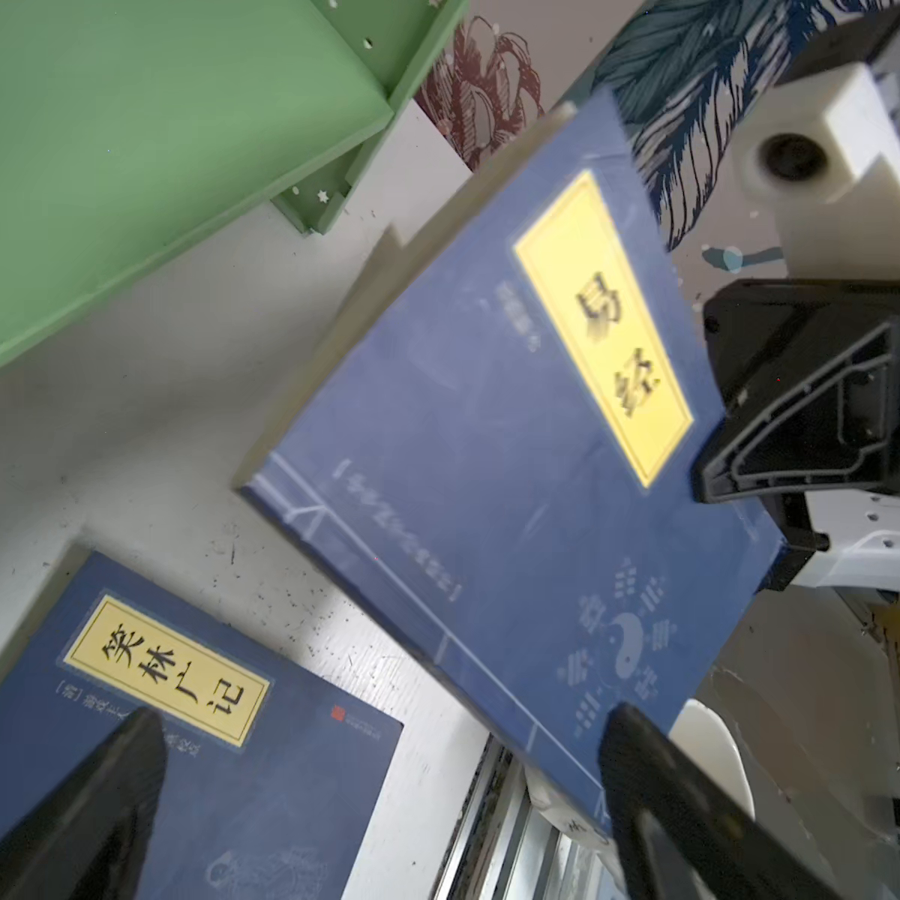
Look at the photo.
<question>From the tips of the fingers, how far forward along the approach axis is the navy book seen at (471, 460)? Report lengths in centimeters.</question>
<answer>5</answer>
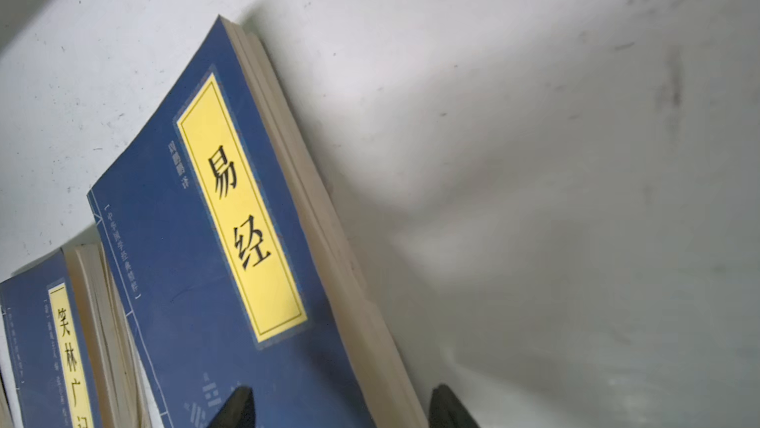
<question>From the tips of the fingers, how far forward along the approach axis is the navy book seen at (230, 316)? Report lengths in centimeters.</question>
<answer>4</answer>
